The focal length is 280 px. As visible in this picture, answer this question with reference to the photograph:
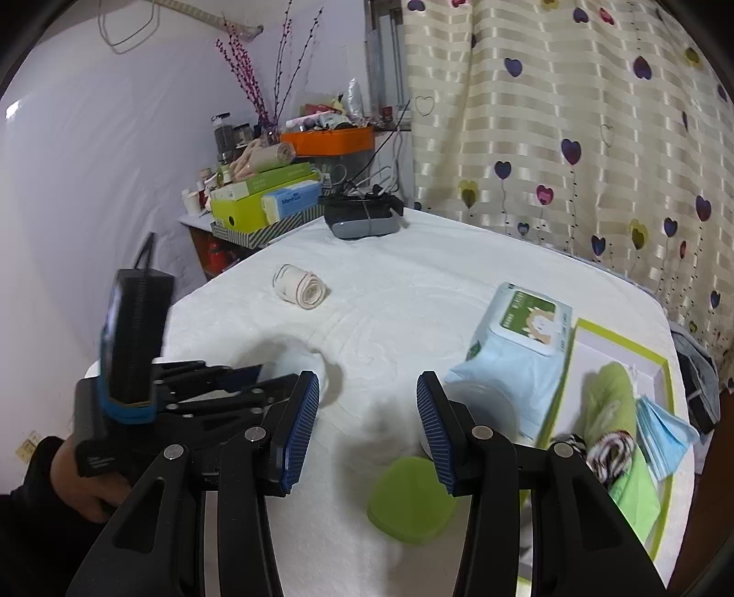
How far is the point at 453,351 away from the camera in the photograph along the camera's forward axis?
293mm

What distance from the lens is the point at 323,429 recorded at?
0.232 meters

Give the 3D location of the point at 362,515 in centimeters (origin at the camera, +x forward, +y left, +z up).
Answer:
(16.8, 0.2, -15.4)

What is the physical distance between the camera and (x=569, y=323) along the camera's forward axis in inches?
9.18

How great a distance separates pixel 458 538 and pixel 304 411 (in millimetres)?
164

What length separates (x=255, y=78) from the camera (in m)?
0.776

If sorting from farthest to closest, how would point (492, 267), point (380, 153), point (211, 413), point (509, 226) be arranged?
point (380, 153) → point (509, 226) → point (492, 267) → point (211, 413)

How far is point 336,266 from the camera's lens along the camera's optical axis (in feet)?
1.484

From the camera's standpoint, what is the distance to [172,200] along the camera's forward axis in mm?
901

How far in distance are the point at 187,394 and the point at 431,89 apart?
2.316ft

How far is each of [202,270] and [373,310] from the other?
110.3 centimetres

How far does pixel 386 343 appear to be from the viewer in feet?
1.018

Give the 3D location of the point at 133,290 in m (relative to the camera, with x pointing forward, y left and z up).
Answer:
(0.093, 0.101, 0.008)

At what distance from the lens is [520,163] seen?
53.4 centimetres

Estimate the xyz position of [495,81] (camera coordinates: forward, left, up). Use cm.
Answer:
(43.8, -29.8, 51.5)

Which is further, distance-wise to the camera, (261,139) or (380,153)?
(261,139)

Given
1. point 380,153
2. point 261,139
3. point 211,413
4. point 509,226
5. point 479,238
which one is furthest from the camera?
point 261,139

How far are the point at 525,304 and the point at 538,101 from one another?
566mm

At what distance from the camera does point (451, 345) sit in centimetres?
30.0

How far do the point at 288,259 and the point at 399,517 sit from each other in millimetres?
445

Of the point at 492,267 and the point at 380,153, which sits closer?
the point at 492,267

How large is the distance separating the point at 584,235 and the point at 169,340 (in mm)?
872
